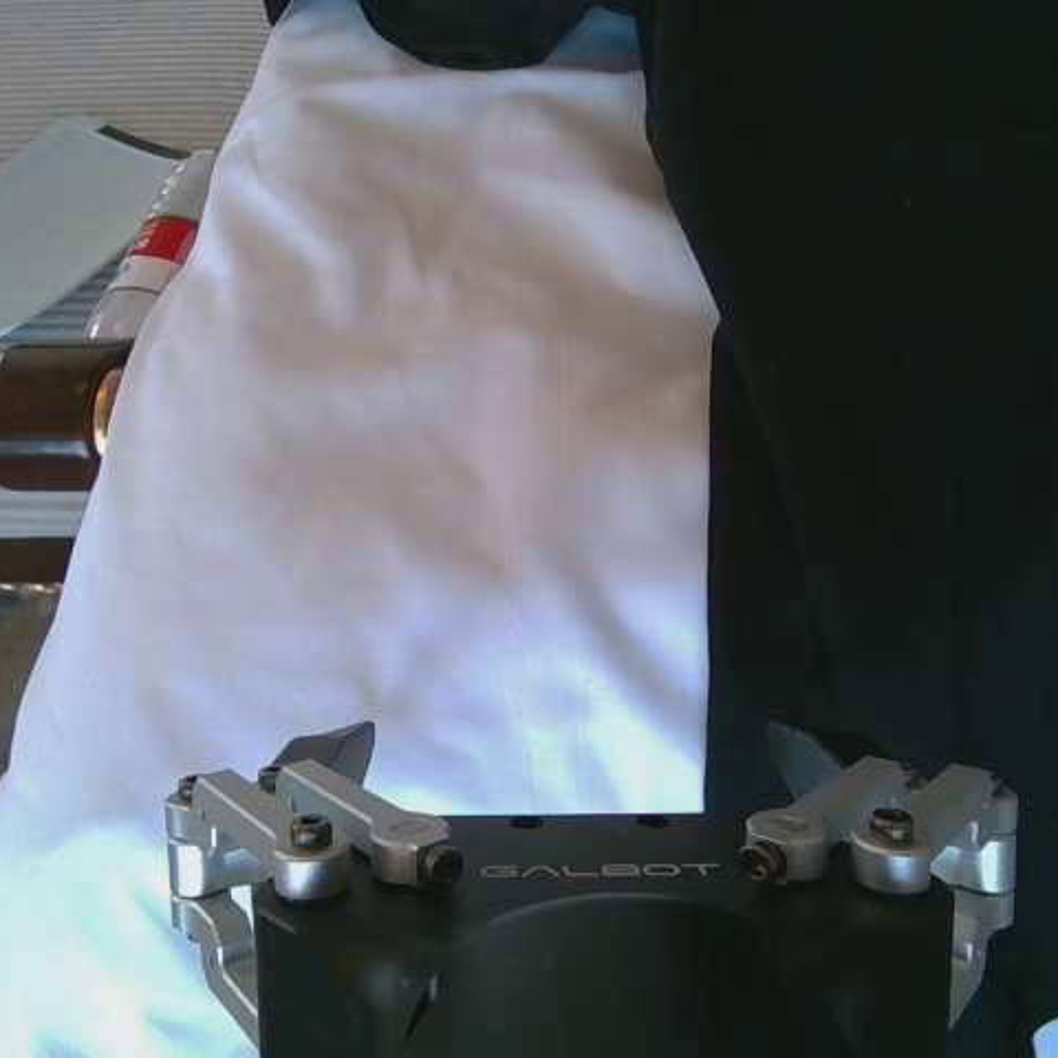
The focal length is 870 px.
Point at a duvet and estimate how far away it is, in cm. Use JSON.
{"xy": [411, 439], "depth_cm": 26.2}
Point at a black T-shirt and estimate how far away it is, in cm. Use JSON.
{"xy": [918, 395], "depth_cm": 24.9}
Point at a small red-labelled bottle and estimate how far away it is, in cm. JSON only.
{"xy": [153, 245], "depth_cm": 47.7}
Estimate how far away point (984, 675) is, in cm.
23.5
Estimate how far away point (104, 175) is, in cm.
58.9
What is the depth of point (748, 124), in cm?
29.5
